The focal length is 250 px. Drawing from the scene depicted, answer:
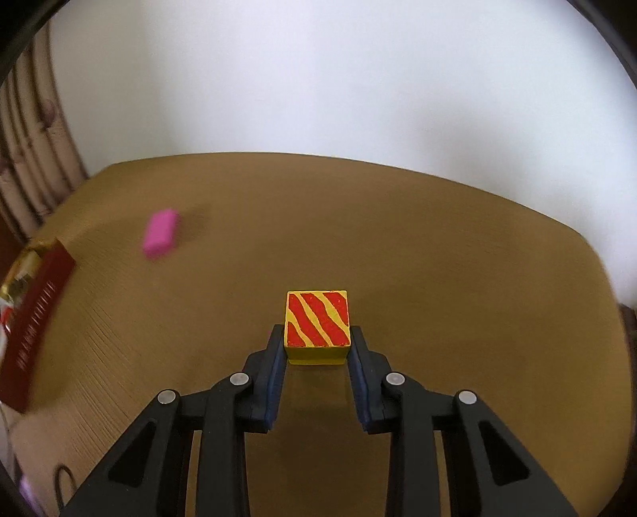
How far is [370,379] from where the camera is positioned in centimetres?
7.4

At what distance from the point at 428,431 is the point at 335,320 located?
0.196 ft

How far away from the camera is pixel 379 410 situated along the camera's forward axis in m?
0.063

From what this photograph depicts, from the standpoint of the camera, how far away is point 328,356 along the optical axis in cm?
10.1

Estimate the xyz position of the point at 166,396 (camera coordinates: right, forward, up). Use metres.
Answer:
(-0.047, 0.058, -0.039)

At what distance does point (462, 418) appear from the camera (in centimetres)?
5.1

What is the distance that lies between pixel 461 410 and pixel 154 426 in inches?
3.51

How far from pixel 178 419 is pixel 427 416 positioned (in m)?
0.071

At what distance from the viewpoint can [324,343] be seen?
94 millimetres

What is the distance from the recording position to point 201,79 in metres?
0.276

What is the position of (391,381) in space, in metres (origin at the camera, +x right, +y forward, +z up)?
(0.023, 0.070, -0.035)

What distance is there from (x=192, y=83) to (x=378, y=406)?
479 mm

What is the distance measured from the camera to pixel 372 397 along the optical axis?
68 millimetres

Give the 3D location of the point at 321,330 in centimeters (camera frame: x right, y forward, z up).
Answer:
(0.1, 9.8, -2.4)

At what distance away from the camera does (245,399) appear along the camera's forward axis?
0.067 metres

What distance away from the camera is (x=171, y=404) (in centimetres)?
5.5

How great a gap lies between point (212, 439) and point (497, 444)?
79 mm
